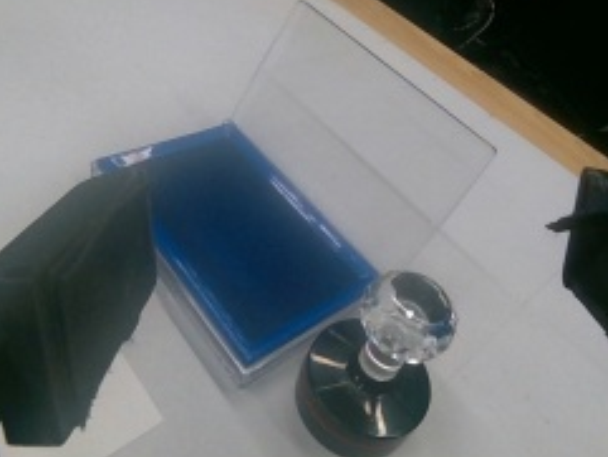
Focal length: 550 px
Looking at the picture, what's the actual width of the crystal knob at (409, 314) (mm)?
31 millimetres
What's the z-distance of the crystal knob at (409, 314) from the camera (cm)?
18.5 centimetres
